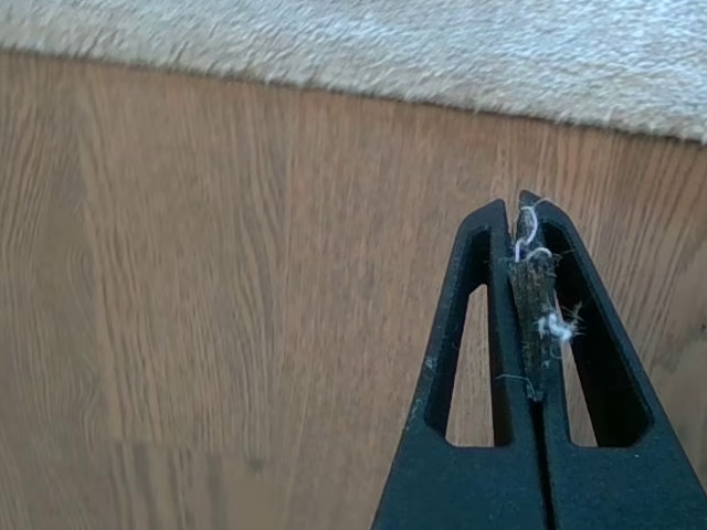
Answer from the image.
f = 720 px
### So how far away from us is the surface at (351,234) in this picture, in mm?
464 mm

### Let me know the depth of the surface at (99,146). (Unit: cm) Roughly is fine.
47 cm

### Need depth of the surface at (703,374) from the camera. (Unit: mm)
462 mm

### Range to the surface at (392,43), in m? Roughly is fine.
0.40 m

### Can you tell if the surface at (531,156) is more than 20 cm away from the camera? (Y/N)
Y

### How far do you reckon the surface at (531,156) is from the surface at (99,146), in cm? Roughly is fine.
27 cm

